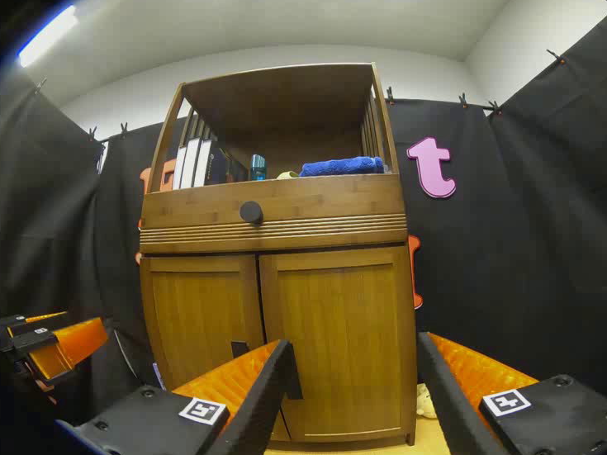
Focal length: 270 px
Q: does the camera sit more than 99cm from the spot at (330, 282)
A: no
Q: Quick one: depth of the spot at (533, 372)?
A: 56.3cm
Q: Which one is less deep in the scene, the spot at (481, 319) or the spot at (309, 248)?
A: the spot at (309, 248)
